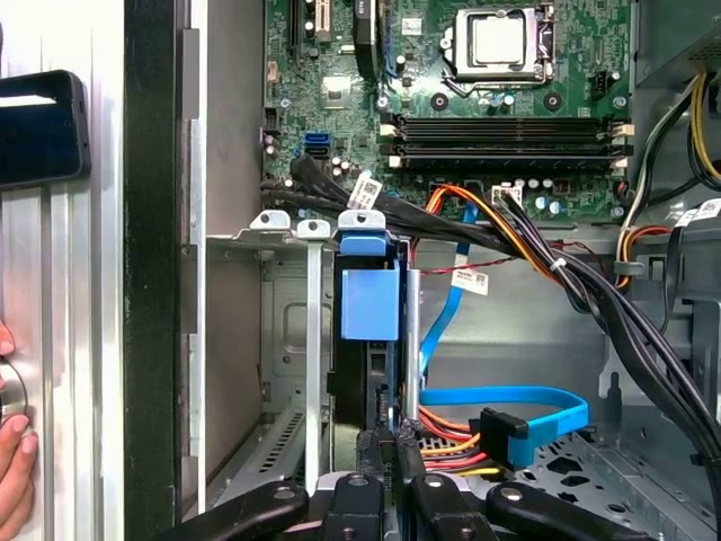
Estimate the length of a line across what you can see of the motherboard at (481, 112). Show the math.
True size ≈ 24.2 cm
Edge pixels: (265, 112), (629, 112)
Size in pixels = 629 − 265 = 364 px
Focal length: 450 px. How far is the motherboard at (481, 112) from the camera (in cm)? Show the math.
Distance from the camera = focal length × true size ÷ size in pixels = 450 × 24.2 ÷ 364 = 29.9 cm
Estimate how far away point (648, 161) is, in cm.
29.1
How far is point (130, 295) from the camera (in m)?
0.15
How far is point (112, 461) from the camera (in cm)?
33.7
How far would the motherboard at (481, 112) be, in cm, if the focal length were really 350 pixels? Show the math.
Distance from the camera = focal length × true size ÷ size in pixels = 350 × 24.2 ÷ 364 = 23.3 cm
